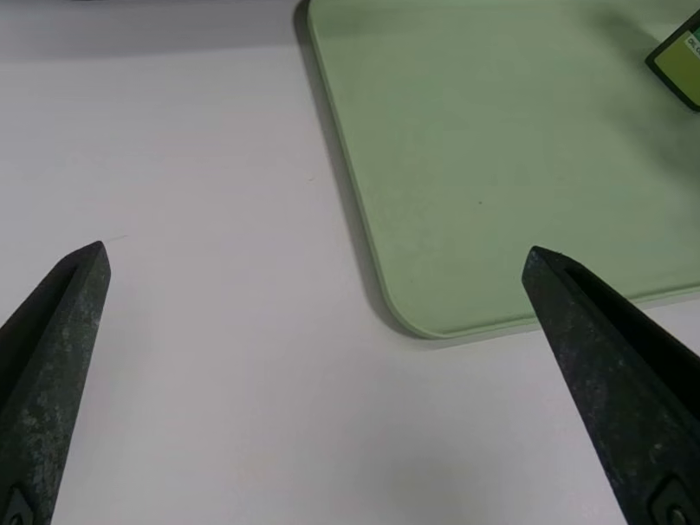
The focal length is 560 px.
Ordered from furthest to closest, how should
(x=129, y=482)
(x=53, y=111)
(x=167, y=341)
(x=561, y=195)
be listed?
(x=561, y=195), (x=53, y=111), (x=167, y=341), (x=129, y=482)

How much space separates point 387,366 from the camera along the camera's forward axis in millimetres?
326

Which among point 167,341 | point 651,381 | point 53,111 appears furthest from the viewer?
point 53,111

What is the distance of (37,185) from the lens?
0.305 m

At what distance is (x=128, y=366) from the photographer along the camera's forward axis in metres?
0.284

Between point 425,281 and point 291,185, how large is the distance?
0.102 metres

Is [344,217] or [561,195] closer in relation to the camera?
[344,217]

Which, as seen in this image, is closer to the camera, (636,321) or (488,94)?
(636,321)

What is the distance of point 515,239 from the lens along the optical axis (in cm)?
38.3

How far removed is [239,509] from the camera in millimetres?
275

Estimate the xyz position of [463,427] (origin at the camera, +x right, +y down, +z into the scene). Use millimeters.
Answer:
(64, 94, 326)

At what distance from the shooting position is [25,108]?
320 millimetres

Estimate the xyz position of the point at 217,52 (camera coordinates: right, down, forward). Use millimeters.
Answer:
(-91, -142, 374)

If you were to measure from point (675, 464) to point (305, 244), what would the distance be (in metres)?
0.268

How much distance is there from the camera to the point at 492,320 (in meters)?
0.355

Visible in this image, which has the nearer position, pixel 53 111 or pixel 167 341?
pixel 167 341

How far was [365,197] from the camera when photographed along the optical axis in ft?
1.177

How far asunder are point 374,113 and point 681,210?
0.233 meters

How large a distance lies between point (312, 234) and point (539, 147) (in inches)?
7.24

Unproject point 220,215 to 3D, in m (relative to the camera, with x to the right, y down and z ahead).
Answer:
(-0.079, -0.028, 0.331)

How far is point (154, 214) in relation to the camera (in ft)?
1.046

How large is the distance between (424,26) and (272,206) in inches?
7.67

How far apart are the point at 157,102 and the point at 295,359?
0.185 metres
